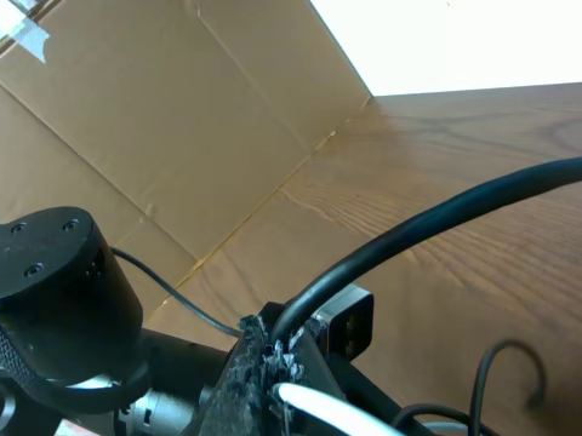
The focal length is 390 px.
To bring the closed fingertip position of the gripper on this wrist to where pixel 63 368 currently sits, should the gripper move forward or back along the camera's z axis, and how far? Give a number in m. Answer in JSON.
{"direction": "forward", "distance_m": 0.060}

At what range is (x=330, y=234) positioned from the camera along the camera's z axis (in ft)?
2.26

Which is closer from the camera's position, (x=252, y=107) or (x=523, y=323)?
(x=523, y=323)

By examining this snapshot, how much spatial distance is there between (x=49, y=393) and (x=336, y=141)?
87.0cm

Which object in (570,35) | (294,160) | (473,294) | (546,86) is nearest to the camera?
(473,294)

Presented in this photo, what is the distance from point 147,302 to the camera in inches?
36.34

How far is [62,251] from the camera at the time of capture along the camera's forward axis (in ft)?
0.47

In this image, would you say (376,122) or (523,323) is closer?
(523,323)

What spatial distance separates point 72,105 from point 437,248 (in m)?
0.71

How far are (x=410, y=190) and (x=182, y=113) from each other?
0.51 metres

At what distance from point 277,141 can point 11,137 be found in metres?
0.55

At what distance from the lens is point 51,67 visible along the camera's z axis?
0.72 meters

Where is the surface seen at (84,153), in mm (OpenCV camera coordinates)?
(-424, -133, 780)

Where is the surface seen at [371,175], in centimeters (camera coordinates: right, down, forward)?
(14.9, -8.0, 74.3)

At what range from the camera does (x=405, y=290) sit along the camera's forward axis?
49.9 cm

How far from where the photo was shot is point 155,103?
2.665ft

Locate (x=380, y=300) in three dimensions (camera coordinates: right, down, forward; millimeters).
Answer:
(114, 106, 513)

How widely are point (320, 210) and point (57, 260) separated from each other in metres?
0.65

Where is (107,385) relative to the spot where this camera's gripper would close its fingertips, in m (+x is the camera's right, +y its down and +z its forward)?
(-0.074, 0.039, 0.071)

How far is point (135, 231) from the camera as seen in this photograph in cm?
86.5

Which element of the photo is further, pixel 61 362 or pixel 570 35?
pixel 570 35

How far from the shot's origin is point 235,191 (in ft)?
3.06

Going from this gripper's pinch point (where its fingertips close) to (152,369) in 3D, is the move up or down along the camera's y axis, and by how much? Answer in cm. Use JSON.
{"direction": "down", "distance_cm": 3.6}

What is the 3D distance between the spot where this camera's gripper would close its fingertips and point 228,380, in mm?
29

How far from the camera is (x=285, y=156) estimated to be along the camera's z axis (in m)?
0.96

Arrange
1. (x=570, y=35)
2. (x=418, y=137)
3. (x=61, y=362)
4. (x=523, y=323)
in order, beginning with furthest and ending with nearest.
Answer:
(x=418, y=137) > (x=570, y=35) > (x=523, y=323) > (x=61, y=362)

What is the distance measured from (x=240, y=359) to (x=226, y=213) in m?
0.88
